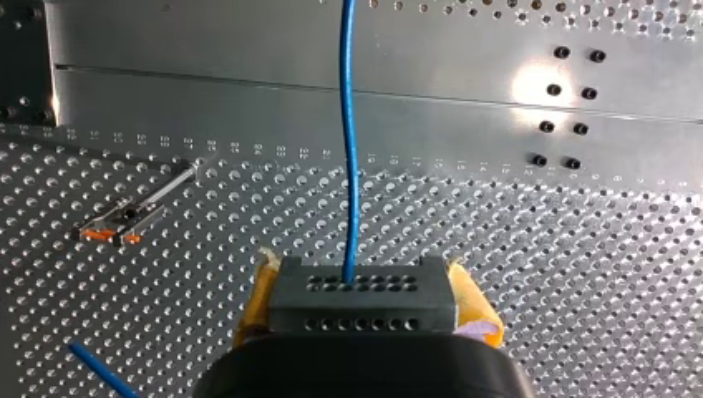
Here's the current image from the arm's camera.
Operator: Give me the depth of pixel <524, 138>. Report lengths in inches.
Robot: 17.1
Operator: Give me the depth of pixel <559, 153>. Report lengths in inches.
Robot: 17.3
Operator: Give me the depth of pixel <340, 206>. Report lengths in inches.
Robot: 17.8
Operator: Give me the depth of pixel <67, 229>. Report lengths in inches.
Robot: 18.0
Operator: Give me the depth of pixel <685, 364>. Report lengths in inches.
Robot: 20.0
